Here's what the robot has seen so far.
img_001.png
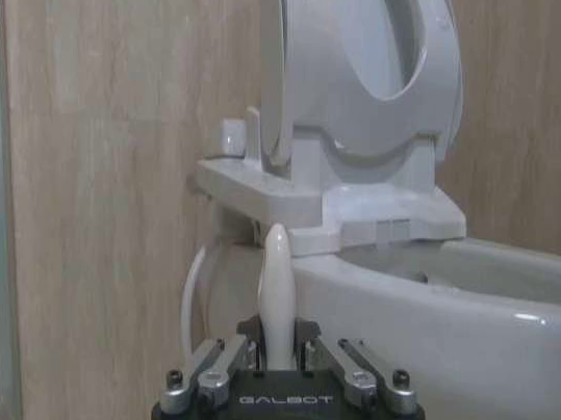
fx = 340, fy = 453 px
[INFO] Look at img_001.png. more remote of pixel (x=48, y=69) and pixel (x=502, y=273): pixel (x=48, y=69)
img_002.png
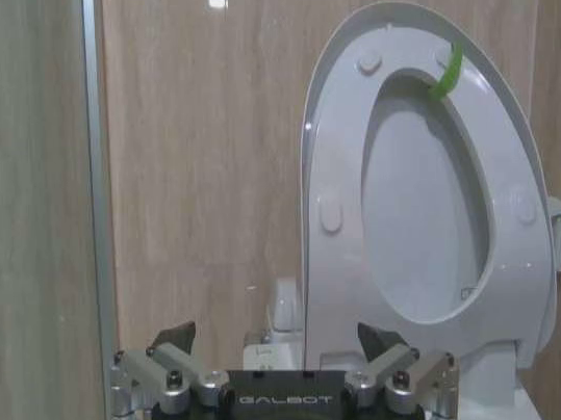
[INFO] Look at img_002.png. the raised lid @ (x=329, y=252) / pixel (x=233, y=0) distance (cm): 56.6
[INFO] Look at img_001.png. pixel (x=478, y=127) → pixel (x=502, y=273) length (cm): 53.0
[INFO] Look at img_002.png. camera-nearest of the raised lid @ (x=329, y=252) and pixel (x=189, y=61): raised lid @ (x=329, y=252)
